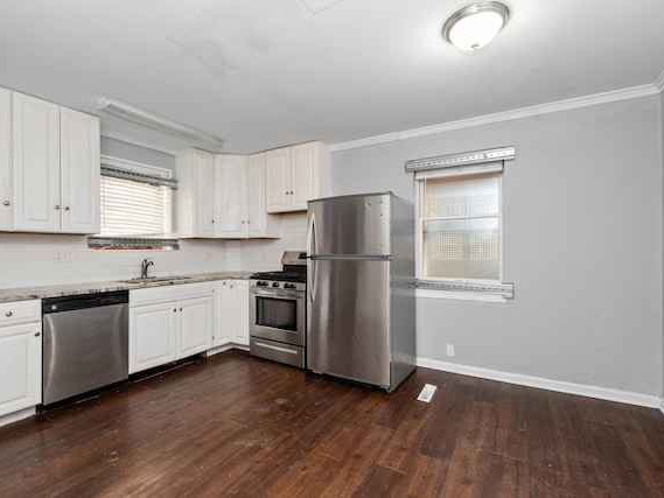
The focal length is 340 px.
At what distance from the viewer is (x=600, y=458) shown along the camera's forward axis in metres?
2.05

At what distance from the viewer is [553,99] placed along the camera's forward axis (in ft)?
9.45

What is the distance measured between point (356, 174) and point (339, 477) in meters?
2.93

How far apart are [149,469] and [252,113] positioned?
274 centimetres

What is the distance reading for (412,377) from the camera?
326 cm

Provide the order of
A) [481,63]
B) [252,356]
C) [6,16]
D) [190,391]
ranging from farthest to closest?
[252,356] > [190,391] > [481,63] > [6,16]

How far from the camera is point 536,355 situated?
120 inches

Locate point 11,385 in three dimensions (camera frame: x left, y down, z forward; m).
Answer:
(2.21, 0.94, 2.20)

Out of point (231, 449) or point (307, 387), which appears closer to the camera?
point (231, 449)

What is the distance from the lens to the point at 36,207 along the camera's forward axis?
257 cm

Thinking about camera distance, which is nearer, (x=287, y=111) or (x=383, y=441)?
(x=383, y=441)

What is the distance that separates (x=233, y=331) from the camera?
393 cm

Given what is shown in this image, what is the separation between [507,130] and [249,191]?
2.89 metres

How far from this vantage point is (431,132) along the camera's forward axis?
3463mm

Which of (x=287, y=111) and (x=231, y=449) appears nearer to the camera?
(x=231, y=449)

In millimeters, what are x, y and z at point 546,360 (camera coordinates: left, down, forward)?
(-1845, 968, 3014)

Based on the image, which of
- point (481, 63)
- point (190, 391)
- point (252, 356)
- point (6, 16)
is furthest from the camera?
point (252, 356)

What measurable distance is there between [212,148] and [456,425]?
3.68m

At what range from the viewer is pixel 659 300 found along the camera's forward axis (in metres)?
2.70

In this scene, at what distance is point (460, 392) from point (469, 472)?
3.54 feet

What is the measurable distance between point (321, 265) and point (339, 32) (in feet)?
6.27

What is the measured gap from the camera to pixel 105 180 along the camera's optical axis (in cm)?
336

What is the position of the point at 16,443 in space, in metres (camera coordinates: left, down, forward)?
(1.99, 1.23, 2.02)
